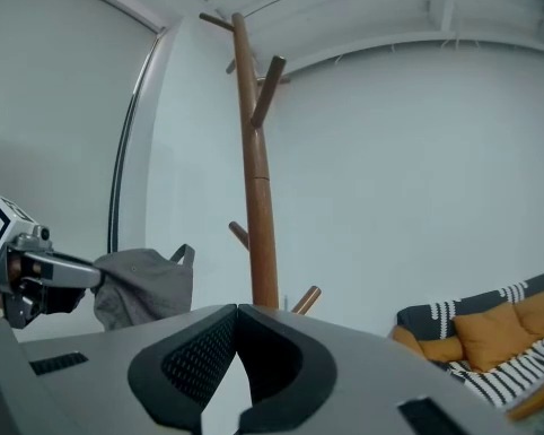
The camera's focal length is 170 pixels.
Between pixel <389, 124> and pixel <149, 130>, the one lying at greater depth is pixel <389, 124>.
distance from pixel <149, 130> to the rack at <254, 170> is roughly 0.497 m
By my estimate, the rack at <254, 170> is 0.199 m from the camera.
Looking at pixel <309, 262> and pixel <172, 132>, what sits nearer the lens is pixel <172, 132>.
Taking depth into account, pixel <359, 207> and pixel <294, 103> are 1.012 m apart.
